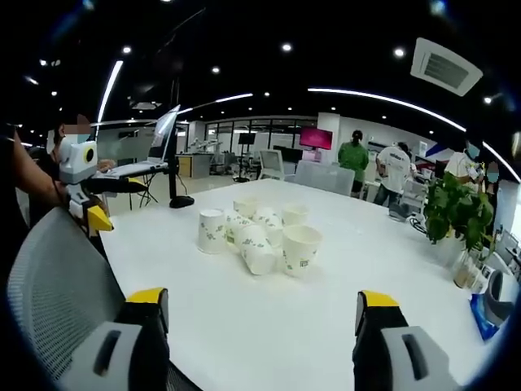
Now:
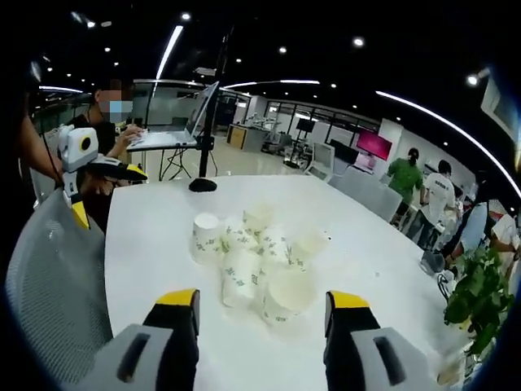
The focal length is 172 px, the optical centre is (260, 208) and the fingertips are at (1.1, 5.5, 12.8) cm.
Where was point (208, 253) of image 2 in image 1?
[219, 241]
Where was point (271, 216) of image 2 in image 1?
[255, 203]
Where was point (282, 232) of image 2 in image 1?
[272, 209]
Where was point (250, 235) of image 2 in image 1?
[247, 219]
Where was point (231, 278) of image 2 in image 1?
[251, 245]
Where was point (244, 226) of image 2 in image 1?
[239, 213]
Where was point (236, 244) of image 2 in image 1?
[239, 227]
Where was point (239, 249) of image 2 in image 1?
[243, 230]
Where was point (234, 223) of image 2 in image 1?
[230, 213]
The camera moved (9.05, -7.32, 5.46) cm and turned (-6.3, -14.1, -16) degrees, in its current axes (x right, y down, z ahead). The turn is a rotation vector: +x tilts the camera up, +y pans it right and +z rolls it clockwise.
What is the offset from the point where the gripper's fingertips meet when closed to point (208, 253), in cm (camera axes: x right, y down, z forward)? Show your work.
Match in image 1: (219, 241)
Lens distortion: small
Corrected for the turn = (219, 241) rotated by (6.3, 14.1, 16) degrees = (257, 215)
Parallax in x = 257 - 208 = 49 px
Pixels from centre = 257 - 260 = -3 px
Depth = (focal length × move right - pixels from centre × move ahead) / parallax = (172 × 9.05 - (-3) × 5.46) / 49 = (1556.6 - (-16.38)) / 49 = 1572.98 / 49 = 32.1 cm
Right of the camera ≈ -10.4 cm
Down from the camera ≈ 8.9 cm
Offset = (right, down, depth) - fingertips = (-10.4, 8.9, 32.1) - (1.1, 5.5, 12.8) = (-11.5, 3.4, 19.3) cm
Between the fingers? no
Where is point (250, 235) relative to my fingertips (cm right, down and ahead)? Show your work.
Match in image 1: (247, 219)
Lens distortion: small
Corrected for the turn = (247, 219) rotated by (6.3, 14.1, 16) degrees = (289, 202)
Parallax in x = 289 - 250 = 39 px
Pixels from centre = 289 - 260 = 29 px
Depth = (focal length × move right - pixels from centre × move ahead) / parallax = (172 × 9.05 - 29 × 5.46) / 39 = (1556.6 - 158.34) / 39 = 1398.26 / 39 = 35.9 cm
Right of the camera = (x - centre x) × depth / focal length = (250 - 260) × 35.9 / 172 = -2.1 cm
Down from the camera = (y - centre y) × depth / focal length = (235 - 208) × 35.9 / 172 = 5.6 cm
Offset = (right, down, depth) - fingertips = (-2.1, 5.6, 35.9) - (1.1, 5.5, 12.8) = (-3.2, 0.1, 23.1) cm
Between the fingers? no
